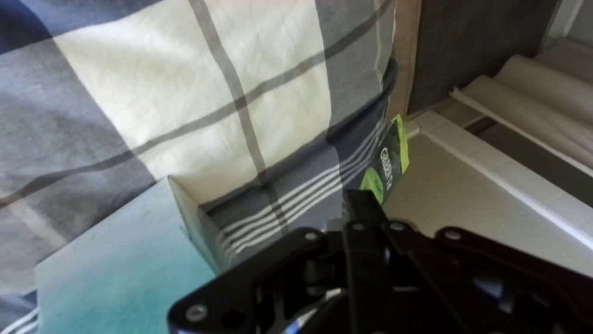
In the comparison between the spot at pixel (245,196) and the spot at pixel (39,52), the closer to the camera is the spot at pixel (39,52).
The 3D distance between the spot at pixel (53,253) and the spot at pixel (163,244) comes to 9cm.
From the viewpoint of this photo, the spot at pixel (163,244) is 21cm away.
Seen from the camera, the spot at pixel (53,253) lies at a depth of 24cm.
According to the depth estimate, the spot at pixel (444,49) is 143cm from the camera.
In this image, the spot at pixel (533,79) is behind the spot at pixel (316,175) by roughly 118cm.
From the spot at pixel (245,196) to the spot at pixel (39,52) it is 18cm.
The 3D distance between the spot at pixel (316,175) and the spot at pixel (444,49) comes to 134cm.
